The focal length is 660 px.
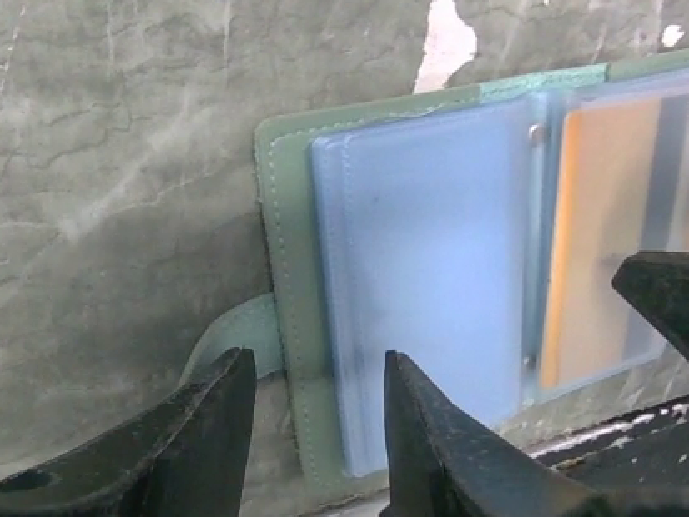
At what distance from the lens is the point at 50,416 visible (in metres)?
0.14

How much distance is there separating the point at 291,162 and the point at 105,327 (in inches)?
2.21

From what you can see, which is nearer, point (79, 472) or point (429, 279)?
point (79, 472)

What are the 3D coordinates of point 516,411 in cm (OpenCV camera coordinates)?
(5.6, 5.0, 21.1)

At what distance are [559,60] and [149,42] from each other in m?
0.11

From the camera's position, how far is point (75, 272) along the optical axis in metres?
0.14

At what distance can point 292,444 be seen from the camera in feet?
0.58

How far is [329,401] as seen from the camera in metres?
0.18

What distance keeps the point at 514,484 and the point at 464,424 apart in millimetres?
23

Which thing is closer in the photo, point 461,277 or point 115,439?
point 115,439

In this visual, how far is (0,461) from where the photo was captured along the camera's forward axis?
143 mm

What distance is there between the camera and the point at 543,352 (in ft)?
0.68

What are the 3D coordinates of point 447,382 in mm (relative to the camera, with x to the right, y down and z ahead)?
(31, 37, 192)

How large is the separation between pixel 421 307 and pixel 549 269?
4.4 centimetres

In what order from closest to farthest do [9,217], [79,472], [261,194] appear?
1. [79,472]
2. [9,217]
3. [261,194]

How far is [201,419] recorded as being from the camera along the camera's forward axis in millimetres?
98

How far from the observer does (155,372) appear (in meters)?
0.15

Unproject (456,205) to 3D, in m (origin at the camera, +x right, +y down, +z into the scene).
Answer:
(0.030, -0.014, 0.174)

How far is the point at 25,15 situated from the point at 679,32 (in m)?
0.18

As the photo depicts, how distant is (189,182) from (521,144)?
89 millimetres

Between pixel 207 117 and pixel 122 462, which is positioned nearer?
pixel 122 462

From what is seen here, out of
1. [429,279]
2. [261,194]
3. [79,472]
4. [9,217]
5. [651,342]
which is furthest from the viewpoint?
[651,342]

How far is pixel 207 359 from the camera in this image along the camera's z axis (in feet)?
0.52
